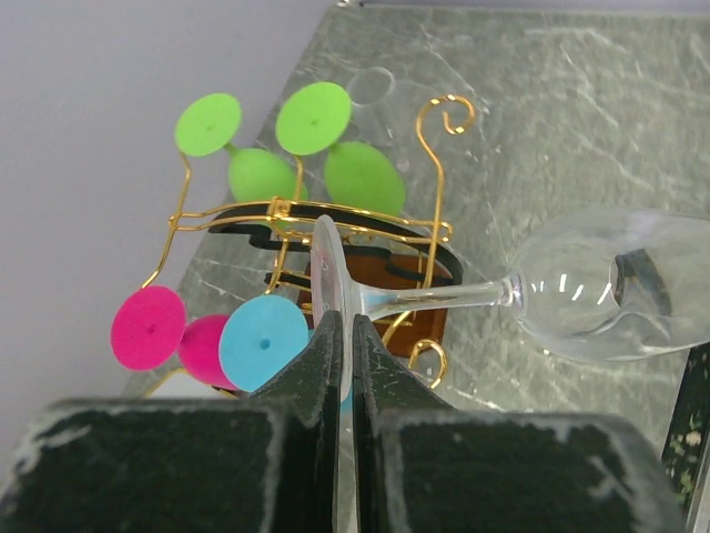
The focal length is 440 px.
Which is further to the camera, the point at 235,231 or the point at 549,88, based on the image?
the point at 549,88

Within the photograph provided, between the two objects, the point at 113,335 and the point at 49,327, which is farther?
the point at 49,327

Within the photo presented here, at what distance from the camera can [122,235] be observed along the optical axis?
62.6 centimetres

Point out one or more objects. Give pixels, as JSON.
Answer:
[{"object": "wine glass rack", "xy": [291, 210]}, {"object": "clear wine glass", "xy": [605, 289]}]

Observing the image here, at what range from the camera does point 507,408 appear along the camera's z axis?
506 millimetres

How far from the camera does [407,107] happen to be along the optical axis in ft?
2.322

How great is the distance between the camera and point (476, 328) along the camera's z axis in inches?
21.64

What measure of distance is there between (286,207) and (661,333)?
0.260m

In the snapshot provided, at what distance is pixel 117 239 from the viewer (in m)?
0.621

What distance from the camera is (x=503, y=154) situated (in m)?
0.620

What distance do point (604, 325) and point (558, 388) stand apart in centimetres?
37.4

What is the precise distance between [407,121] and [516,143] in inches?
6.92

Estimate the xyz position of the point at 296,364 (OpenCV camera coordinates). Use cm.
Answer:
(-1.3, 2.2, 10.2)

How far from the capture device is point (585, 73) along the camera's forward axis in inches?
24.46

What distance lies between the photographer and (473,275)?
1.883 ft

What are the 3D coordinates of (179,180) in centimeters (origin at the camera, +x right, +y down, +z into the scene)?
(-27.6, -14.0, 68.3)

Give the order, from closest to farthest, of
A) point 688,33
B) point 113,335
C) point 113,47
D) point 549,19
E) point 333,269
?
point 333,269
point 113,335
point 113,47
point 688,33
point 549,19

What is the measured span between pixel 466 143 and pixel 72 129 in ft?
1.729
